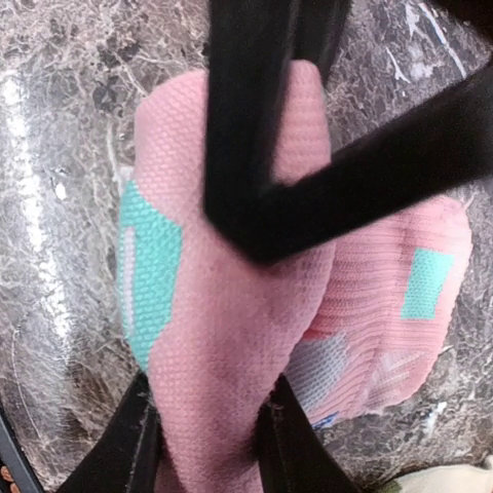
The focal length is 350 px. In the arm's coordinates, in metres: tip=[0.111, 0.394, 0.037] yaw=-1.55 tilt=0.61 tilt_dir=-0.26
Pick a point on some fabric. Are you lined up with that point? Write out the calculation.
Fabric: pixel (351, 313)
Spot straight below the gripper: (208, 372)
Offset right in the picture ≈ 0.036 m
Offset up in the picture ≈ 0.013 m
Picture right, in the arm's axes = (cos(yaw), sin(yaw)) = (cos(-1.55), sin(-1.55)) = (0.021, -1.000)
Picture up, in the arm's axes = (-sin(yaw), cos(yaw)) = (1.000, 0.021)
Move = offset right × picture right + offset up × picture up = 0.036 × (0.021, -1.000) + 0.013 × (1.000, 0.021) = (0.014, -0.036) m
New position = tip + move = (0.111, 0.394) + (0.014, -0.036) = (0.125, 0.358) m
Length of the move = √(0.014² + (-0.036)²) = 0.039 m
Lined up (within 0.02 m)? 0.039 ≥ 0.02, so no
